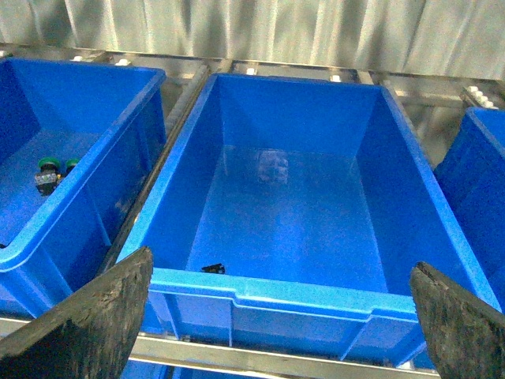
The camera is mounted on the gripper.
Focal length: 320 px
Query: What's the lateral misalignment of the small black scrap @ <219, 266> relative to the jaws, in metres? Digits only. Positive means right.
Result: -0.059
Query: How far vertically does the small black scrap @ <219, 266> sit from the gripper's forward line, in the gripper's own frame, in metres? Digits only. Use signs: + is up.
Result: -0.270
